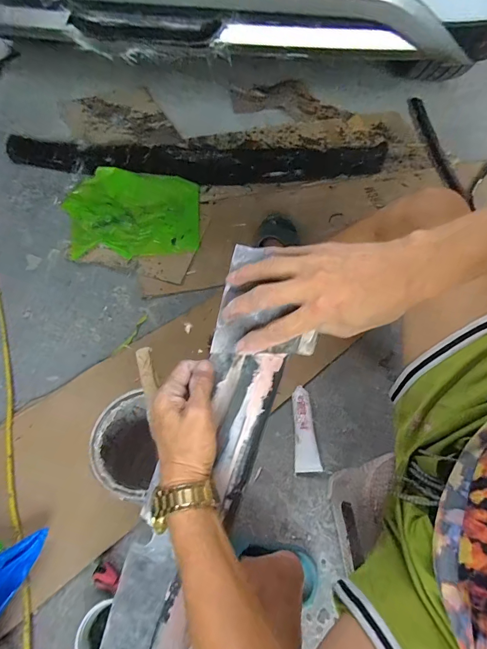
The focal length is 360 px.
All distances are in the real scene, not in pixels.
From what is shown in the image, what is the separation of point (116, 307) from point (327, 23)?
734mm

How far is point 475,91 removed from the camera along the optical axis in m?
1.41

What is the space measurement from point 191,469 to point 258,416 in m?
0.08

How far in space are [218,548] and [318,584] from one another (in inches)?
18.21

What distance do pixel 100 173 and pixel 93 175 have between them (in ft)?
0.18

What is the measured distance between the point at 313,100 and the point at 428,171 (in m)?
0.52

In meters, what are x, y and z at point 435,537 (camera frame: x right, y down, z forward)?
(0.193, 0.214, 0.364)

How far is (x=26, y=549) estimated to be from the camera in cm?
59.8

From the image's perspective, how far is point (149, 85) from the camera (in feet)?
4.59

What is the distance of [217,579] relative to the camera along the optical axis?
0.842ft

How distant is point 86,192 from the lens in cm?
102.6

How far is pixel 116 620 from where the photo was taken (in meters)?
0.40

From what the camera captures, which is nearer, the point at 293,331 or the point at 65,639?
the point at 293,331

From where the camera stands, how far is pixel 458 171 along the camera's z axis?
1157mm

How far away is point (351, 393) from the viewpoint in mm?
800

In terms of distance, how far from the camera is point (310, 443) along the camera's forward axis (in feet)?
2.36

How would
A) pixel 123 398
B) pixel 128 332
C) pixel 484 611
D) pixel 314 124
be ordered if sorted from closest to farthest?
pixel 484 611
pixel 123 398
pixel 128 332
pixel 314 124

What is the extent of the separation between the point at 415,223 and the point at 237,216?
0.62 metres

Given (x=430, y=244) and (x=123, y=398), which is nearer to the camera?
(x=430, y=244)

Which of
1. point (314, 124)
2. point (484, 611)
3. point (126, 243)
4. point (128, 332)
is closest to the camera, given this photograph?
point (484, 611)

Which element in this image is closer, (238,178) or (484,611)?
(484,611)

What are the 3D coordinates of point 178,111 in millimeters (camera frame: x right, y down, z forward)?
(-261, -863, 1471)

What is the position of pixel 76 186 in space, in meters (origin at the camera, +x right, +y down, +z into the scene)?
(-0.497, -0.411, 1.078)
